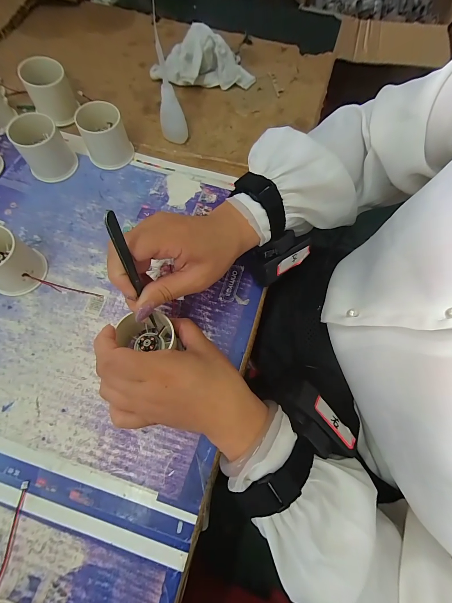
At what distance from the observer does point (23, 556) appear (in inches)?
8.32

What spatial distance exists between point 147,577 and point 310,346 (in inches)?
9.86

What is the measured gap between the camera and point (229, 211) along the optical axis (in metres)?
0.25

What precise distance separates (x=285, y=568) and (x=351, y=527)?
2.43 inches

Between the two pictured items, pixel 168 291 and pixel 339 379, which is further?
pixel 339 379

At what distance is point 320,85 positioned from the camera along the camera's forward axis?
1.372 feet

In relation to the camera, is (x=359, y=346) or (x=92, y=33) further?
(x=92, y=33)

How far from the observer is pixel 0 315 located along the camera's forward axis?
279 millimetres

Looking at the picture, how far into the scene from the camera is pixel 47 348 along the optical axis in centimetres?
27.1

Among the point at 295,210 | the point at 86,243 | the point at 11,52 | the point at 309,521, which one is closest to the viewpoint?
the point at 309,521

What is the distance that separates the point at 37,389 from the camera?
0.842 ft

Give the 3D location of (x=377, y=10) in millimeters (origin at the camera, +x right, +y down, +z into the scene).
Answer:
(615, -1178, 1116)

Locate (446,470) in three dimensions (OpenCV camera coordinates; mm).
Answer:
(131, 101, 159)

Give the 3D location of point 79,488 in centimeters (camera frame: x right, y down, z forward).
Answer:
(-12.5, 16.0, 22.9)

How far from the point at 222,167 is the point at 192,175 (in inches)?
1.62

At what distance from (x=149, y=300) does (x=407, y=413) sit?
0.20 metres

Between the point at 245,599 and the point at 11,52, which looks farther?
the point at 245,599

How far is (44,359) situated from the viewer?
267 mm

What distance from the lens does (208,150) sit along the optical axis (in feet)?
1.21

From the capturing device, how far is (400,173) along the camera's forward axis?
0.27m

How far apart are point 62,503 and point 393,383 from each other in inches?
11.08

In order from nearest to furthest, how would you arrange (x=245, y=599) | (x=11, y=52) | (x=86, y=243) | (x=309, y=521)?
(x=309, y=521)
(x=86, y=243)
(x=11, y=52)
(x=245, y=599)

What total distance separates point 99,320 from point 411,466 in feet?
0.96
